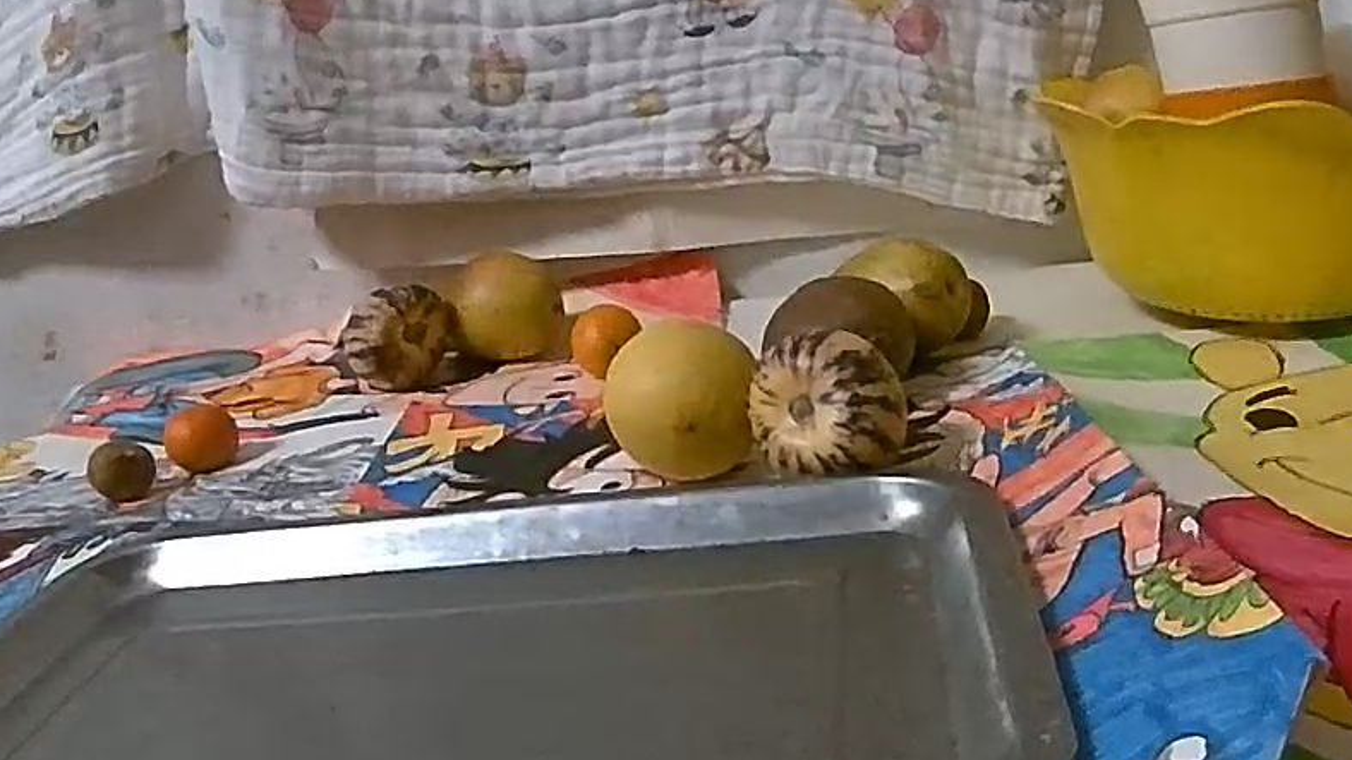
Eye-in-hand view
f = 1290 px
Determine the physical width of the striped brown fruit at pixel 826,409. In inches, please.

2.0 in

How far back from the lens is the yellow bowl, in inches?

18.0 in

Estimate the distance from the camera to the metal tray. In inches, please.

12.1 in

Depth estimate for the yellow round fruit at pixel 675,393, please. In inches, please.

16.7 in

